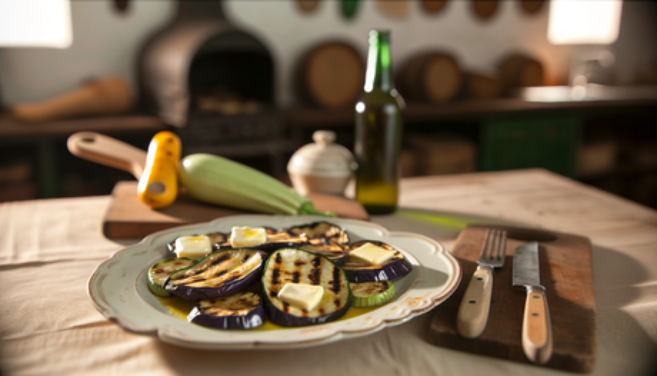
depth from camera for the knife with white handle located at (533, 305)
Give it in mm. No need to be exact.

718 mm

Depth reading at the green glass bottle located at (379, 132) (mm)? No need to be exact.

1105 mm

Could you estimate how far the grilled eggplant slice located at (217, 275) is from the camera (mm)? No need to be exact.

742 mm

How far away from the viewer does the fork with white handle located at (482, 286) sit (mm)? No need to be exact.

756 mm

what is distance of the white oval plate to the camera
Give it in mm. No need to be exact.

677 mm

